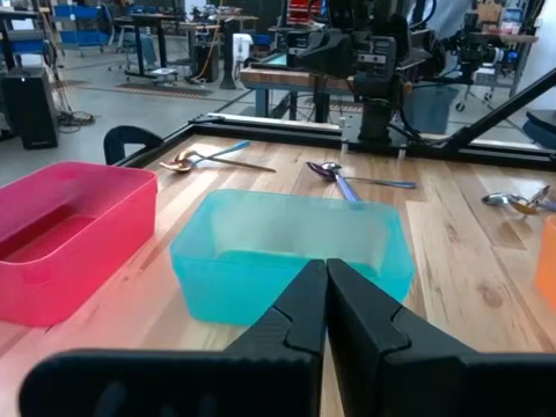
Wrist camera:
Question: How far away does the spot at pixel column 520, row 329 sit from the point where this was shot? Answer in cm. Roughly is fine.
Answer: 31 cm

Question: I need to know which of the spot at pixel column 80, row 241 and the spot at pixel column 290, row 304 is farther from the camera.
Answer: the spot at pixel column 80, row 241

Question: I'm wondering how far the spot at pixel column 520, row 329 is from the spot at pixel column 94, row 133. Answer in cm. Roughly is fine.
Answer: 389 cm

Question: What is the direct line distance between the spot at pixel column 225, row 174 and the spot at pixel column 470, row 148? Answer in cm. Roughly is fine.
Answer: 46 cm

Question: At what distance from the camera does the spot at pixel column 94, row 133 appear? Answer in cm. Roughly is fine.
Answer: 359 cm

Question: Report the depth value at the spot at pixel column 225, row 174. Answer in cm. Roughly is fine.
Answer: 60 cm

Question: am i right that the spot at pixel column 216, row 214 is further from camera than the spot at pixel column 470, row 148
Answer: no

